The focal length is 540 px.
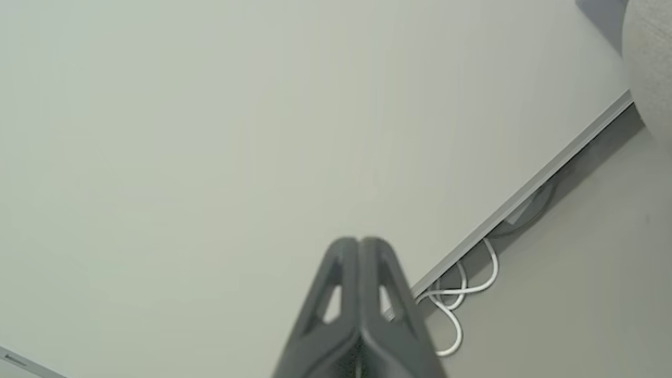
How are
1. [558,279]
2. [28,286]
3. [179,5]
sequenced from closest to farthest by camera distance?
[179,5] < [558,279] < [28,286]

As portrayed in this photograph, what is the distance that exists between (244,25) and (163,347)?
0.532 meters

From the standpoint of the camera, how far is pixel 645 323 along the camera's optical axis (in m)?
0.573

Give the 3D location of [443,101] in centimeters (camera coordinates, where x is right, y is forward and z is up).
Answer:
(14.0, 70.0, 11.4)

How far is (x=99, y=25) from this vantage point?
0.638m

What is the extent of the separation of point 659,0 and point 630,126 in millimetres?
490

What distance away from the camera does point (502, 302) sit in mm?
772

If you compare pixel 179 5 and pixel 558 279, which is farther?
pixel 558 279

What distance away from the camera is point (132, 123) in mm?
693

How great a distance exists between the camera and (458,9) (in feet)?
2.128

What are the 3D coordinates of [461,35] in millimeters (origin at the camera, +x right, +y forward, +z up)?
(155, 663, 190)

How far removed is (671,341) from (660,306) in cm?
4.6

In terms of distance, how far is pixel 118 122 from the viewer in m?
0.692

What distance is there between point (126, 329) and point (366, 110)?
1.696 feet

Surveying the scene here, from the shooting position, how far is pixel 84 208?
0.744m

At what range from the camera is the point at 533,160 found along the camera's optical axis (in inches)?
29.37

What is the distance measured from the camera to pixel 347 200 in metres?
0.759

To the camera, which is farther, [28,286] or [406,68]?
[28,286]

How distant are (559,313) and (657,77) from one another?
42.1 cm

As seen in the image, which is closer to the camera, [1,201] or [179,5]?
[179,5]

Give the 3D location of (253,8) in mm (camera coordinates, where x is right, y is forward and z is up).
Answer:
(-97, 638, 210)

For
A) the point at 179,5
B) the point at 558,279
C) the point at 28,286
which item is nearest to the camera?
the point at 179,5

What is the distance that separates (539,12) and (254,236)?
48.3 cm
